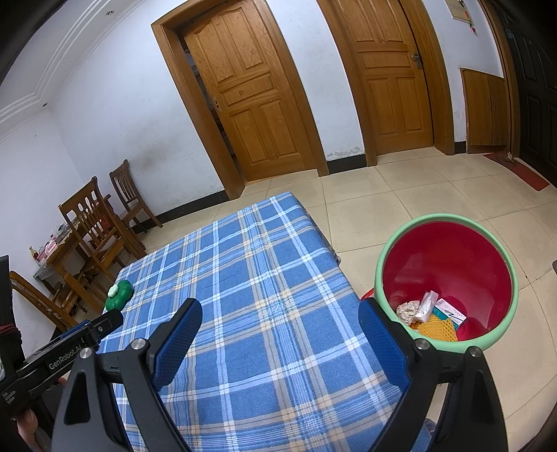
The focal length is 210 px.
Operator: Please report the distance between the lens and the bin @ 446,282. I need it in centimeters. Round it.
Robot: 35cm.
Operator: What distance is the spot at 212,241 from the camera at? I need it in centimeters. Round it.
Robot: 45cm.
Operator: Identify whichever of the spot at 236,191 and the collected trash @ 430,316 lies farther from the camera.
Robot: The spot at 236,191.
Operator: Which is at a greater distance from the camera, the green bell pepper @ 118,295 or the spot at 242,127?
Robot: The spot at 242,127.
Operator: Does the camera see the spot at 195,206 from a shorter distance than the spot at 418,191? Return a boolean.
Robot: False
